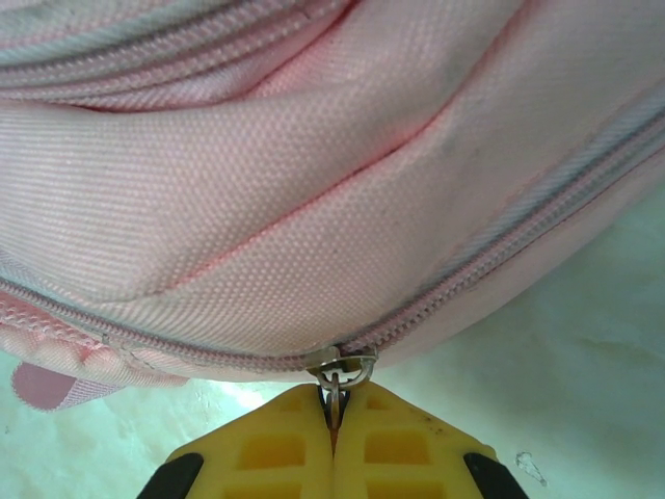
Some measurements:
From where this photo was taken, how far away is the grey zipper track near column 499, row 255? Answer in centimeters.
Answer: 10.5 cm.
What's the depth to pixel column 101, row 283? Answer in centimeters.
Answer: 7.7 cm.
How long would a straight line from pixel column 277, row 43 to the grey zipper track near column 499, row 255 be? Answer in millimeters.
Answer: 73 mm.
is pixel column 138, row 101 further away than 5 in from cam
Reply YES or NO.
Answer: NO.
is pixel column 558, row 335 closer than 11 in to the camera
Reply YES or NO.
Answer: YES.
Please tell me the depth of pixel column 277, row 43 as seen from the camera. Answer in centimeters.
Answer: 7.0 cm.
